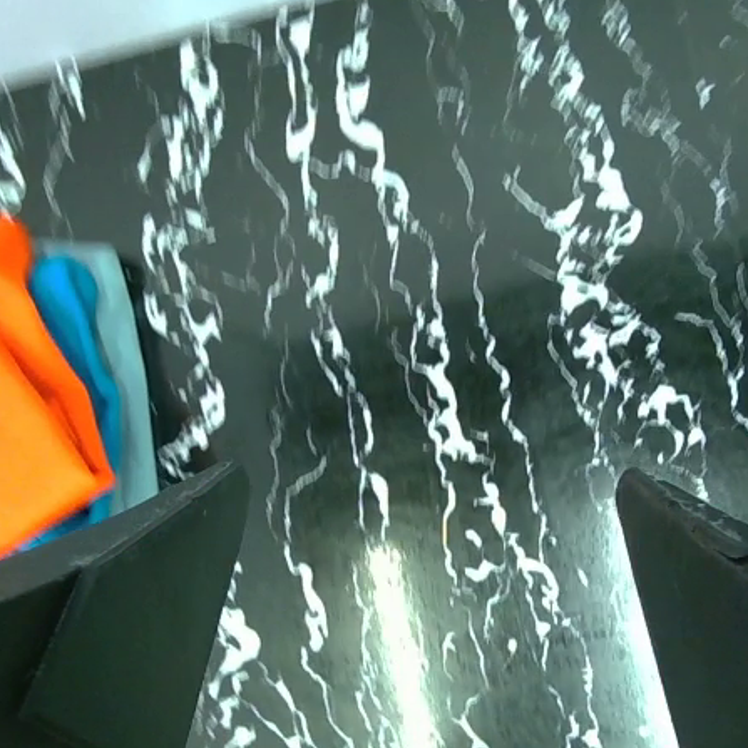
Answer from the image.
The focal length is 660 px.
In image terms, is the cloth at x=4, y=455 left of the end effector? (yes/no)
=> Yes.
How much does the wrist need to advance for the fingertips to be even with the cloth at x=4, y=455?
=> 0.118 meters.
